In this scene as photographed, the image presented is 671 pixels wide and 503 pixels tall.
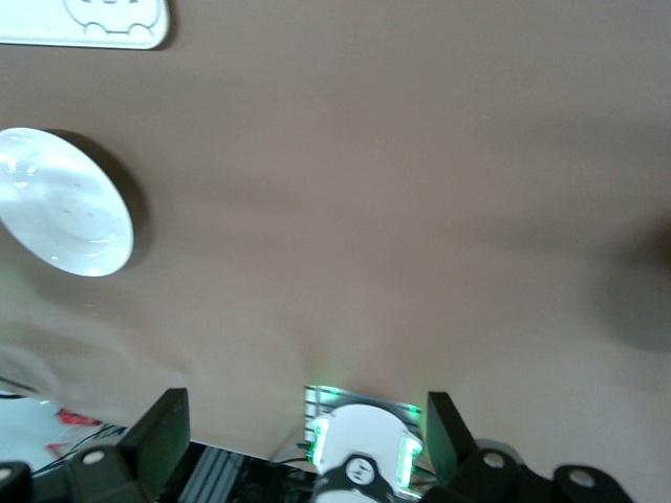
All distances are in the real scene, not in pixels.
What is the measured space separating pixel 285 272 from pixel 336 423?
0.28 m

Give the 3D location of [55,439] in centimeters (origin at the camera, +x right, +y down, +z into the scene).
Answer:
(-70.4, 46.3, 100.0)

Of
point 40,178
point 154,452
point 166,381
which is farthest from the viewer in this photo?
point 166,381

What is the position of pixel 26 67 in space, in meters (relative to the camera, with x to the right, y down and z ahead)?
(-0.383, -0.229, 0.495)

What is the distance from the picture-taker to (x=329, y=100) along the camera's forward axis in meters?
0.44

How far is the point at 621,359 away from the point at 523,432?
0.20 metres

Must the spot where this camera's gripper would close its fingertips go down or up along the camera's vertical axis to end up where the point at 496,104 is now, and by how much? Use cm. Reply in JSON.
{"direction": "up", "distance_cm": 20.9}

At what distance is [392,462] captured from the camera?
622 mm

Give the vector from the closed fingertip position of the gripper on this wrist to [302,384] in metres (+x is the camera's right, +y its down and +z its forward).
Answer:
(-0.050, 0.162, 0.524)

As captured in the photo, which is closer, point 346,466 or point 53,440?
point 346,466

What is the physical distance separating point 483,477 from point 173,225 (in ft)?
1.81

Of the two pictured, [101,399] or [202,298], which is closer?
[202,298]

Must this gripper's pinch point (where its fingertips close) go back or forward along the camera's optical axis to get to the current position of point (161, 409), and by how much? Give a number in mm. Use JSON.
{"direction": "back", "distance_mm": 32}

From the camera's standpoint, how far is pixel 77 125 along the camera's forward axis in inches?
20.51

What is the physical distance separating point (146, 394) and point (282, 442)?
29.0 centimetres

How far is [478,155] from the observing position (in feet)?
1.42

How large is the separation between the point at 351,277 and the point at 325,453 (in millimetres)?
302

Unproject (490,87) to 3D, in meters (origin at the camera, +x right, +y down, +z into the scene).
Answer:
(0.150, -0.164, 0.397)

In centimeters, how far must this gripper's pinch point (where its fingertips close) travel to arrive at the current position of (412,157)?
34.4

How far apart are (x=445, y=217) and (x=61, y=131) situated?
1.668ft

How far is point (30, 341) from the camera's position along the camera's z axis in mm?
799

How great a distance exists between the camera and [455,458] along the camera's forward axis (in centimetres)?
11.3

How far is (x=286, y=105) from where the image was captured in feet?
1.48

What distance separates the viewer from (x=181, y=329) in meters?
0.68

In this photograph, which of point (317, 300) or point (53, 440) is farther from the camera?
point (53, 440)

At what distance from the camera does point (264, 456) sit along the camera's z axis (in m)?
0.83

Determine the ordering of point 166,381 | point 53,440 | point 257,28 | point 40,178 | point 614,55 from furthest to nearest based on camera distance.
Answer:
point 53,440 > point 166,381 > point 40,178 > point 257,28 > point 614,55
